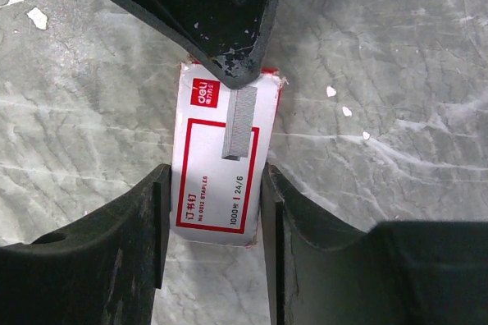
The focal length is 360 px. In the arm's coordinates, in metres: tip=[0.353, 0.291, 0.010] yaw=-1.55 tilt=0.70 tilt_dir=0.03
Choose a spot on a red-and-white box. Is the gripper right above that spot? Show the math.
Red-and-white box: at (216, 182)
Where the gripper would land: (218, 172)
Offset right in the image ~ 0.000 m
Offset up in the image ~ 0.000 m
Image right, in the arm's axes = (cos(yaw), sin(yaw)) = (cos(-1.55), sin(-1.55)) = (0.021, -1.000)
Image up, in the arm's axes = (-sin(yaw), cos(yaw)) = (1.000, 0.021)
Move = offset right * image right + offset up * image up = 0.000 * (0.021, -1.000) + 0.000 * (1.000, 0.021) = (0.000, 0.000) m
Goal = tip + move = (0.353, 0.291) + (0.000, 0.000) = (0.353, 0.291) m
Distance to move = sqrt(0.000**2 + 0.000**2) = 0.000 m
Lined up (within 0.02 m)? 0.000 < 0.02, so yes
